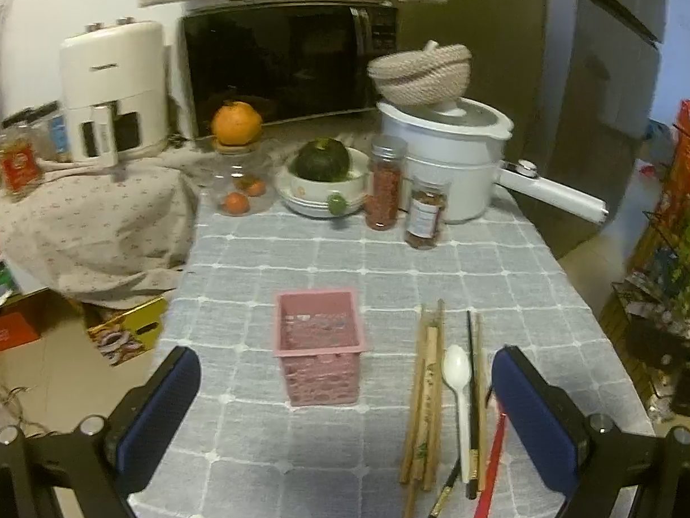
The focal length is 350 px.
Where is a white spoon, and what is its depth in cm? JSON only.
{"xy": [455, 365], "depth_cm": 36.2}
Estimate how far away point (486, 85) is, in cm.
69.5
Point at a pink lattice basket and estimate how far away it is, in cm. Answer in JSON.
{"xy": [330, 321], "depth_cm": 34.5}
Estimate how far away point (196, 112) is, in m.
0.554
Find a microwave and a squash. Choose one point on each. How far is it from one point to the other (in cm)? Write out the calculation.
Microwave: pixel (295, 58), depth: about 58.2 cm
Squash: pixel (324, 160), depth: about 56.7 cm
Offset in the image plane: about 22.2 cm
Depth offset = 58.2 - 56.7 = 1.5 cm
Straight-line distance = sqrt(offset in the image plane^2 + depth offset^2) = sqrt(22.2^2 + 1.5^2) = 22.3 cm
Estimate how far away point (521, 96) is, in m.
0.621
